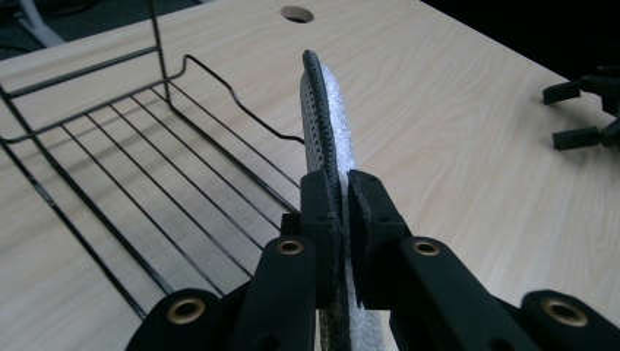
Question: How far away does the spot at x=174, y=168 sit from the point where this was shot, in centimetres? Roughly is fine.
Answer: Close to 26 cm.

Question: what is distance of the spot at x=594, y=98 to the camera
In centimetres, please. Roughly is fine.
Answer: Approximately 48 cm.

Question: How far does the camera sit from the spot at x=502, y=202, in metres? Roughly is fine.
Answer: The depth is 0.31 m.

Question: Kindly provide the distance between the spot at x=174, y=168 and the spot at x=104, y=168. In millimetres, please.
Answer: I'd say 51 mm.

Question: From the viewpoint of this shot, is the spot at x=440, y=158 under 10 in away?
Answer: No

